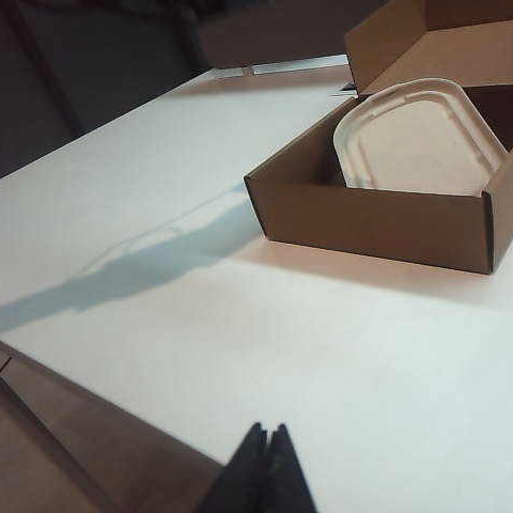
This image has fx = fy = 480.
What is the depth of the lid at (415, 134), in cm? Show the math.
True size ≈ 14.9 cm
Opposite edges: (336, 130), (498, 140)
Apparent size = √((498 − 336)² + (140 − 130)²) = 162 px
Distance = focal length × true size / apparent size = 480 × 14.9 / 162 = 44.1 cm
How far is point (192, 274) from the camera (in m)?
0.42
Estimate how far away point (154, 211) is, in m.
0.56
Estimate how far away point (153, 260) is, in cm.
46.0
